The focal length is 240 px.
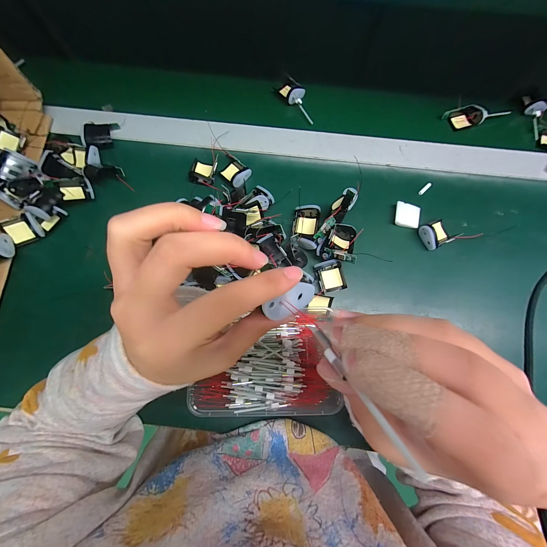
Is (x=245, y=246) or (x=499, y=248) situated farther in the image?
(x=499, y=248)

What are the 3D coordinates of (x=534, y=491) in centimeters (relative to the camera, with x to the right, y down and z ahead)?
(8.2, 6.9, 7.6)

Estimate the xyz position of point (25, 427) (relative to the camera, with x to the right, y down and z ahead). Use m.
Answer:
(-0.215, 0.134, 0.209)

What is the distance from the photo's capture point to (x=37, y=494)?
0.575ft

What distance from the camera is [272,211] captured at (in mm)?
371

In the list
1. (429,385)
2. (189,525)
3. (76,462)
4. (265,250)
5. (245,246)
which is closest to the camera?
(429,385)

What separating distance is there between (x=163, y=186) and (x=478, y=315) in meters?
0.492

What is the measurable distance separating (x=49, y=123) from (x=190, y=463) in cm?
52.9

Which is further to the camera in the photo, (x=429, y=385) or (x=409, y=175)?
(x=409, y=175)

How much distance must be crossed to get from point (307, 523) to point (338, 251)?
0.266m

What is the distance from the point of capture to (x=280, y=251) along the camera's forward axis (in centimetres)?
32.7

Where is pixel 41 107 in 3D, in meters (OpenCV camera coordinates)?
(-0.358, -0.256, 0.373)

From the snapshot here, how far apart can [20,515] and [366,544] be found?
249 mm

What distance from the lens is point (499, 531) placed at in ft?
0.591

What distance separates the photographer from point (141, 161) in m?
0.377

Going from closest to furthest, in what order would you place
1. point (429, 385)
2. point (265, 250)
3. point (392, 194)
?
point (429, 385) < point (265, 250) < point (392, 194)

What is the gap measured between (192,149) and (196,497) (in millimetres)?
430

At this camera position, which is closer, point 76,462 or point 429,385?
point 429,385

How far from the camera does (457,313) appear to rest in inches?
13.01

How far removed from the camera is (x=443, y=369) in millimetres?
80

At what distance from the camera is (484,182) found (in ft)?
1.224

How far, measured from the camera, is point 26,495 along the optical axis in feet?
0.562

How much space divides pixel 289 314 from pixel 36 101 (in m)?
0.517
